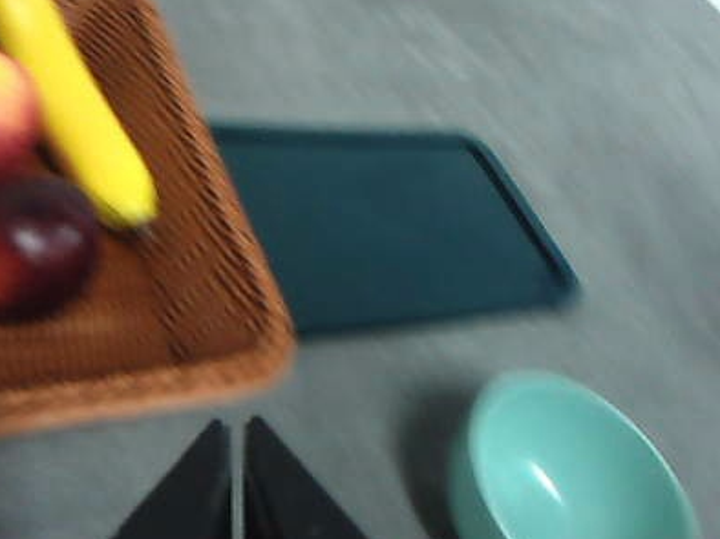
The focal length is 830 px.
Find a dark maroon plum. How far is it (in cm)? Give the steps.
Position in the image: (26, 245)
Opposite edges: (8, 184), (41, 317)
Apparent span = sqrt((41 - 8)^2 + (317 - 184)^2) = 137 px
Physical span: about 5.8 cm
Distance from the camera = focal length * physical span / apparent span = 830 * 5.8 / 137 = 35.1 cm
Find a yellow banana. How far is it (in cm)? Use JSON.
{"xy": [52, 70], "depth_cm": 42.4}
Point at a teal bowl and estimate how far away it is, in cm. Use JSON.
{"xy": [576, 499], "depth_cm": 43.3}
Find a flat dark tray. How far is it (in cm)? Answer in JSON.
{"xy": [390, 225], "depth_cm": 53.4}
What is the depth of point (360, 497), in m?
0.400
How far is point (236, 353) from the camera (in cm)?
36.5
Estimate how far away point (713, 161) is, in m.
0.778
